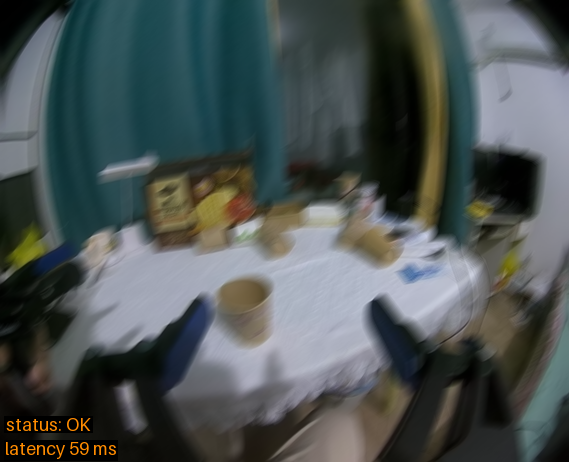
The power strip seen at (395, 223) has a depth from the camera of 65.1 centimeters.
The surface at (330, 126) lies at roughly 119.0 centimeters from the camera.
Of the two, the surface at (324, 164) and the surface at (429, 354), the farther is the surface at (324, 164).
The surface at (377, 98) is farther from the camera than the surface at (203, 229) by 44.7 centimeters.
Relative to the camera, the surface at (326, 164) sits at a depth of 127.1 centimeters.
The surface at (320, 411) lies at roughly 35.8 centimeters from the camera.
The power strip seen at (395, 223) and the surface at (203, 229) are 61.3 centimeters apart.
